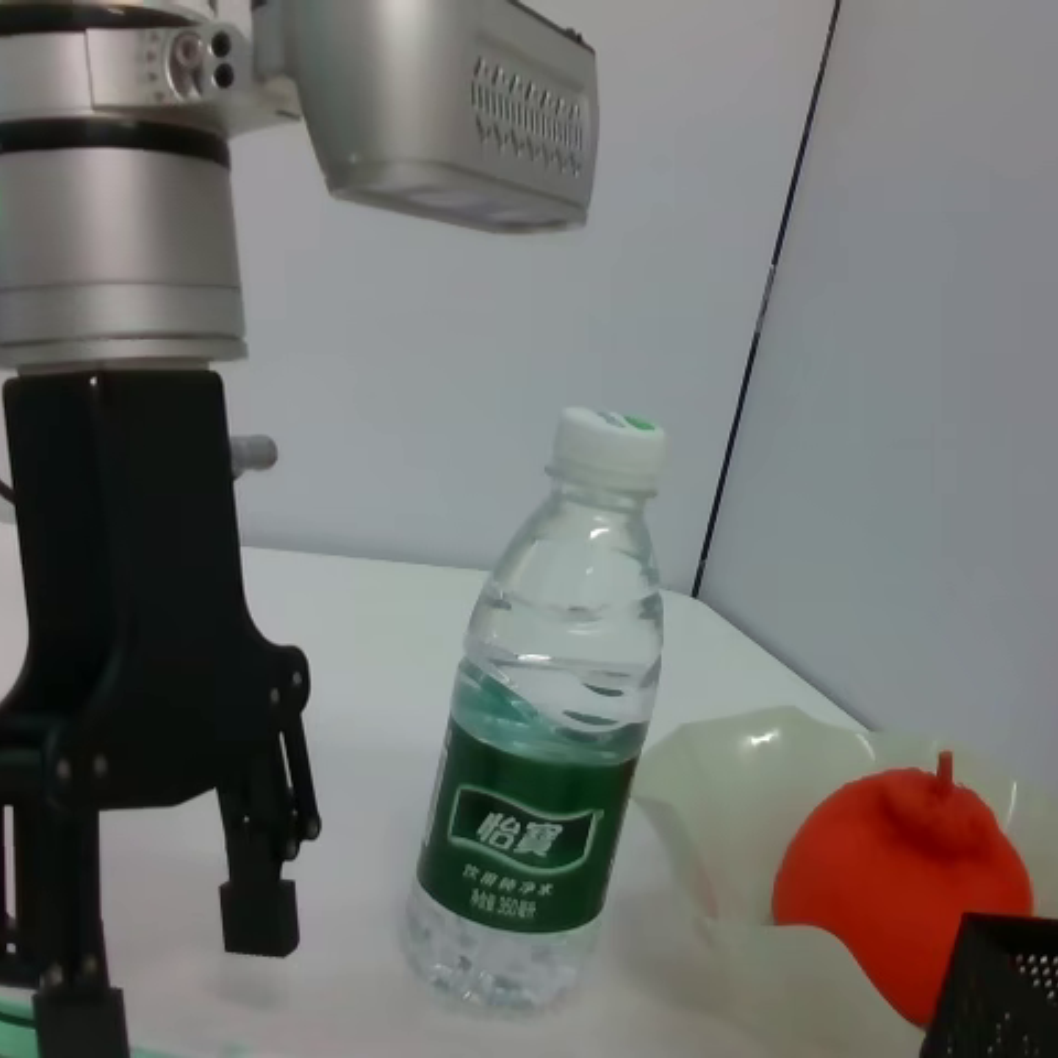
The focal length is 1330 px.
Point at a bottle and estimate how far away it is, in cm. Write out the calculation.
Location: (543, 772)
Opposite edges: (476, 1004), (623, 416)
Span in pixels = √((623 - 476)² + (1004 - 416)²) = 606 px
Actual span ≈ 18.0 cm
Distance = focal length · actual span / span in pixels = 1330 · 18.0 / 606 = 39.5 cm
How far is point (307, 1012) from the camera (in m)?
0.38
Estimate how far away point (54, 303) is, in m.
0.27
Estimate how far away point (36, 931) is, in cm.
27.4
